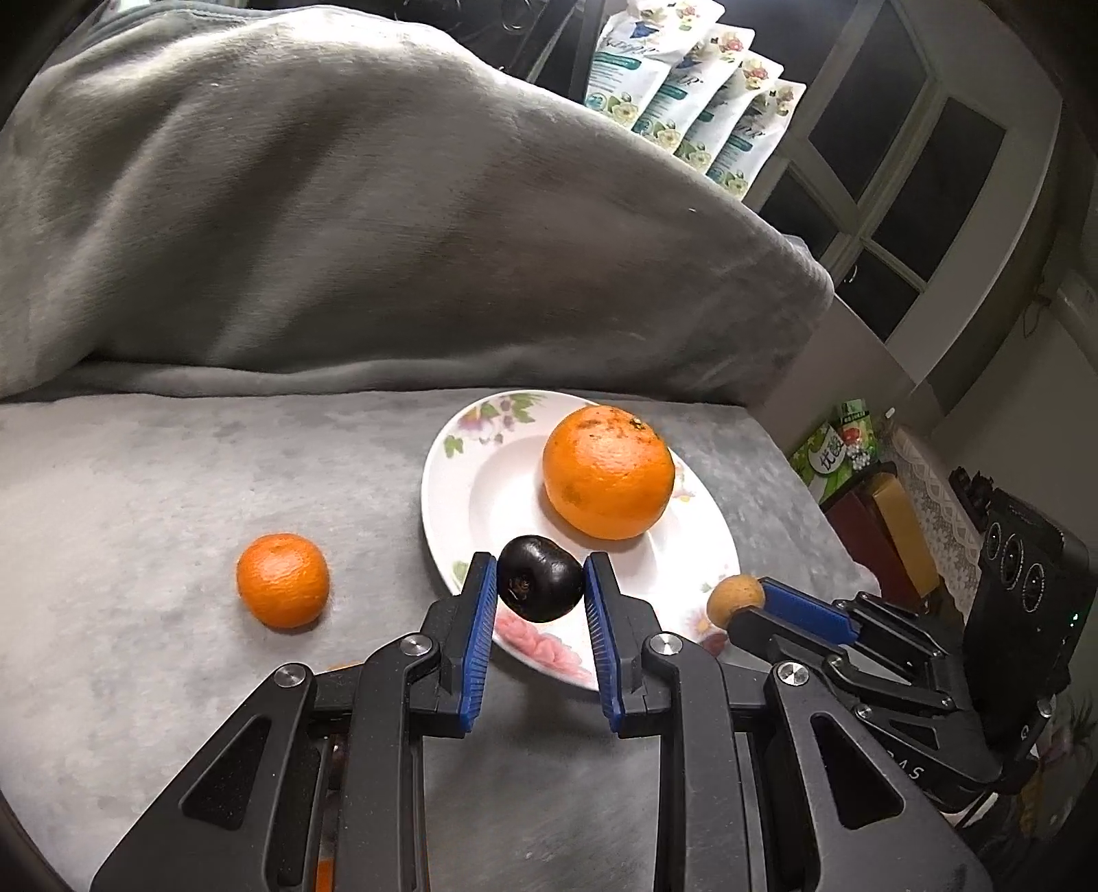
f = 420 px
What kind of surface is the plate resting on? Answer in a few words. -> A grey cloth-like surface
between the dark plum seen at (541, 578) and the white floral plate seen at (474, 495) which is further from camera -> the white floral plate
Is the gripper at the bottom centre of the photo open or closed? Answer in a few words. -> Partly open, gripping a dark round object
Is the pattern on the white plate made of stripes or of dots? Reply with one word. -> Flowers
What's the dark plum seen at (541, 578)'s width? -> approx. 27 mm
